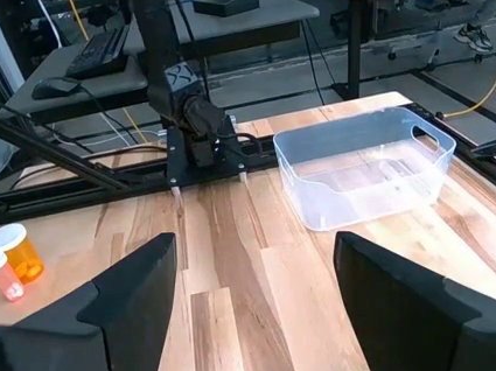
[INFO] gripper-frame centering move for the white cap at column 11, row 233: 270 mm left, 164 mm down
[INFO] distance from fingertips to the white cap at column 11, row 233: 441 mm
